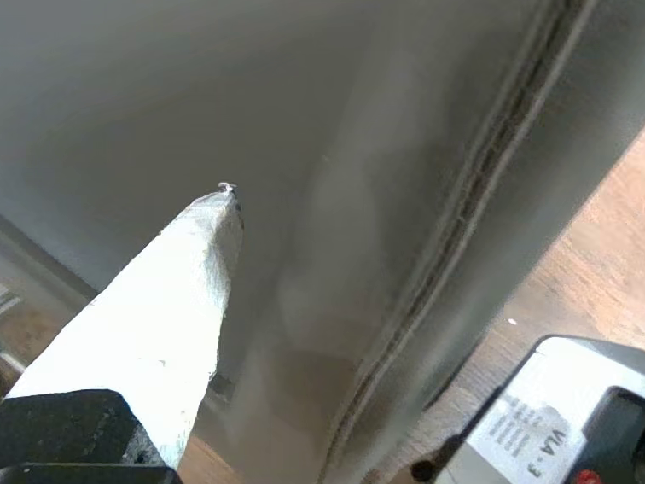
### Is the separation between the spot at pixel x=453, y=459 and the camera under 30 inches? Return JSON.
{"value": true}

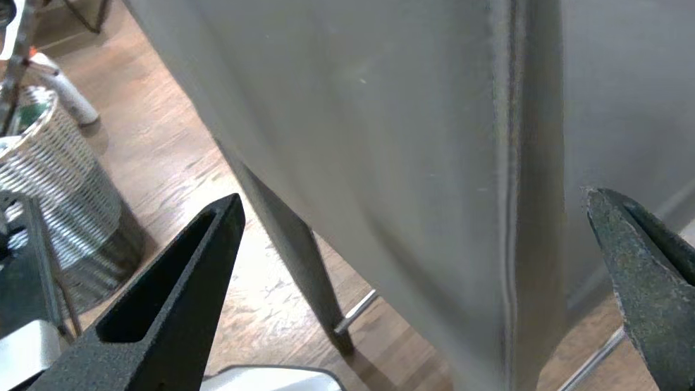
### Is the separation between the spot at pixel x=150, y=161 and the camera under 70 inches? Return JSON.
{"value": true}

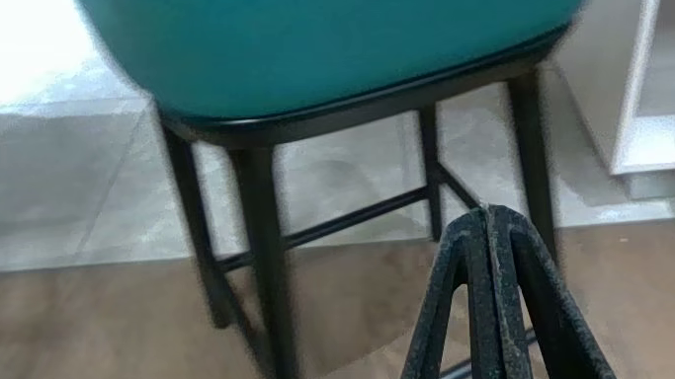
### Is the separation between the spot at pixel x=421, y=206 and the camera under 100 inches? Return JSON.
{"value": true}

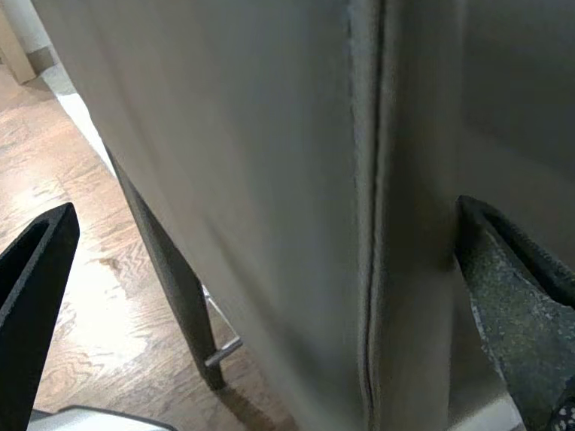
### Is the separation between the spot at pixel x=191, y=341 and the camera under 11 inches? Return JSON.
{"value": false}

